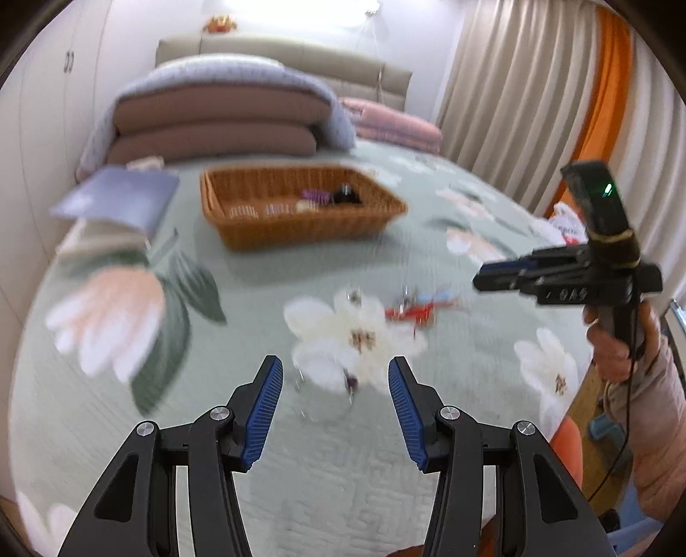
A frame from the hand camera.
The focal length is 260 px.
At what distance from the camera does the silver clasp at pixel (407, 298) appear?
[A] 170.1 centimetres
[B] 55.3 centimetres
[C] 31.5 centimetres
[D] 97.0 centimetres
[C]
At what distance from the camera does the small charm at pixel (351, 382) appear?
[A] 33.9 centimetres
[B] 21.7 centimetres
[B]
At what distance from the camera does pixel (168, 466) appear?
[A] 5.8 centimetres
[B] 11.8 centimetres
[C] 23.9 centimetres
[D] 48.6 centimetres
[A]
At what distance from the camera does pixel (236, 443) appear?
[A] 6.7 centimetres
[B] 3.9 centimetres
[A]
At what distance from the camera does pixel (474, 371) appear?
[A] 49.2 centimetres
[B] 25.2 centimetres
[B]
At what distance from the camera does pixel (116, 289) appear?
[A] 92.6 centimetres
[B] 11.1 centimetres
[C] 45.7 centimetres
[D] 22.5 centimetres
[D]
